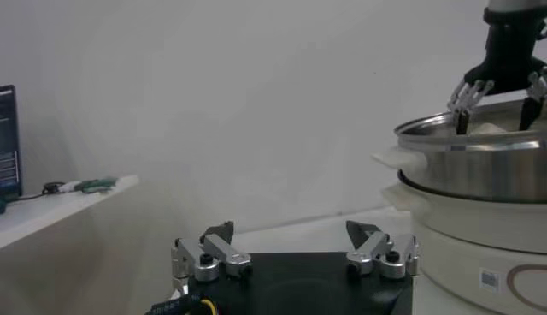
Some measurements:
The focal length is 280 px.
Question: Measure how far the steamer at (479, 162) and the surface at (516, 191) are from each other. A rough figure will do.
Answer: Roughly 42 mm.

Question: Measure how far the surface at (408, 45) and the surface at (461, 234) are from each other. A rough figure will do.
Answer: Roughly 471 mm.

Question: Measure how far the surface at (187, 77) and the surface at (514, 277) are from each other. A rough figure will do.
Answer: Roughly 671 mm.

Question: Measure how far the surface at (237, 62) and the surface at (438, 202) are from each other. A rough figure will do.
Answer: Roughly 508 mm.

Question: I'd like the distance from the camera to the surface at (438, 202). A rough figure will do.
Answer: Roughly 343 mm.

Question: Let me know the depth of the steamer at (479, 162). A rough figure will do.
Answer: Roughly 293 mm.

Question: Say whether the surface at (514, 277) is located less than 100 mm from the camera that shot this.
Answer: No.

